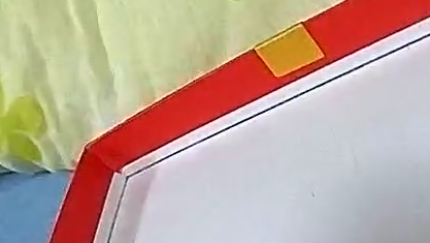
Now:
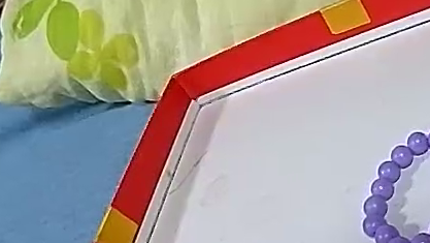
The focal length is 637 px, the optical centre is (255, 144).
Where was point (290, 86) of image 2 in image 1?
[231, 147]
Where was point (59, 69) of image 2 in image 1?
out of view
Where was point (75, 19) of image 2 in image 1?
out of view
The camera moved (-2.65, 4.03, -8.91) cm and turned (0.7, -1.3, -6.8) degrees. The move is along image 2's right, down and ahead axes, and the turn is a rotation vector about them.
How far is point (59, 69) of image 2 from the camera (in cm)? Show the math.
Match in image 1: out of view, so can't triangulate
Estimated depth ~ 47.0 cm
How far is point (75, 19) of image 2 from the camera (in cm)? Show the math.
Match in image 1: out of view, so can't triangulate
Estimated depth ~ 45.7 cm
